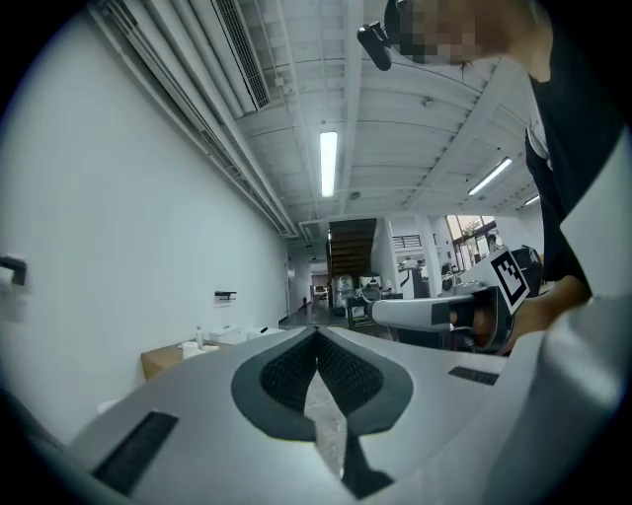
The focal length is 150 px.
(1) How far does the surface at (197, 204) lie from the point of view of this shot? In centimetres, please.
Solution: Its depth is about 123 centimeters.
(2) Which is the closer of the two, the surface at (206, 289) or the surface at (278, 211)?
Solution: That would be the surface at (206, 289).
(3) For this image, is the surface at (214, 337) less than 79 centimeters away from the camera? True or false?
Solution: False
(4) Which of the surface at (366, 325) and the surface at (401, 276) is at the front, depth-wise?
Solution: The surface at (366, 325) is nearer.
